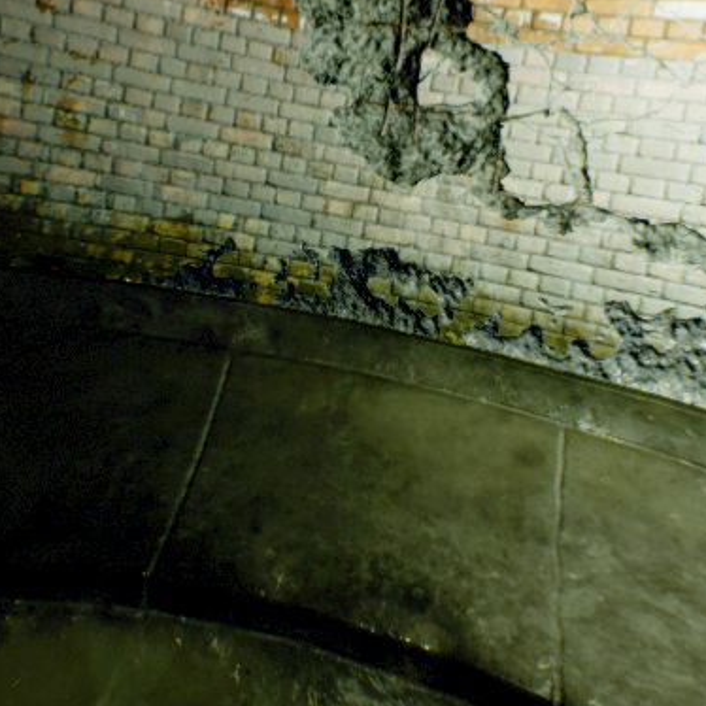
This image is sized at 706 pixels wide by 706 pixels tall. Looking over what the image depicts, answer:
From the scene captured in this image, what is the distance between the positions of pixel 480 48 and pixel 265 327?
6.06 ft

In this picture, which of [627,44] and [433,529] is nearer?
[433,529]

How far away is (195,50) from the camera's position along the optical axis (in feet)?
9.61

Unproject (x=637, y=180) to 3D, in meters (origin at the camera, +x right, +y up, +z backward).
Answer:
(1.37, 0.84, -2.81)

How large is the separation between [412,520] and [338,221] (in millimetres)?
1564

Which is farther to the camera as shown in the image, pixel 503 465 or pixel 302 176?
pixel 302 176

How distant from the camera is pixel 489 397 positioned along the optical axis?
10.4 feet

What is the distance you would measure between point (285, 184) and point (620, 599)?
236cm

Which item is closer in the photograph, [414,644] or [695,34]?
[414,644]

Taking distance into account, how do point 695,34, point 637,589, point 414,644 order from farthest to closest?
point 695,34 > point 637,589 > point 414,644

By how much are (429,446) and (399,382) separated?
0.45 m

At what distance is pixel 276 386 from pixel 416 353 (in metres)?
0.74

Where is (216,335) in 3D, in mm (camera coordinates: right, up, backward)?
(-734, 115, -3258)

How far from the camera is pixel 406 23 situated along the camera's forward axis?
2.93 meters

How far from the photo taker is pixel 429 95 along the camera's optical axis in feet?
9.86

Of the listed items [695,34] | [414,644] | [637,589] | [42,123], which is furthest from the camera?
[42,123]

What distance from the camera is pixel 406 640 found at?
1934mm

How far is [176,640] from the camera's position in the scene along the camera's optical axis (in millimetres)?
1922

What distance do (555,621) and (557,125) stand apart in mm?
2170

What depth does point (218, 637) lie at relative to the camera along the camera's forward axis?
197 centimetres

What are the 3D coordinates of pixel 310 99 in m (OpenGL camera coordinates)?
(-0.23, 1.36, -3.06)

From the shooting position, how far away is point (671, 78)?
105 inches

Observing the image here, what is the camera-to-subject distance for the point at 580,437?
2921mm
